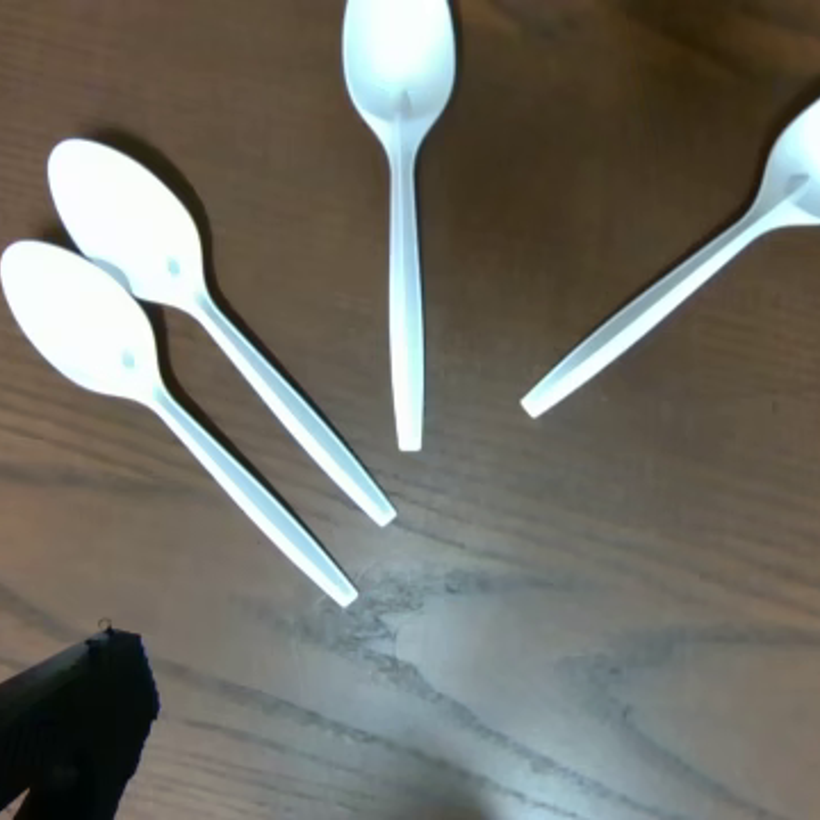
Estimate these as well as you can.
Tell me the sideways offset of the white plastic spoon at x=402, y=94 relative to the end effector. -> left: 2.8 centimeters
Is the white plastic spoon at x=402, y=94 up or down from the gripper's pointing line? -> up
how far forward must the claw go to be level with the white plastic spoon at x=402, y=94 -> approximately 19.7 centimeters
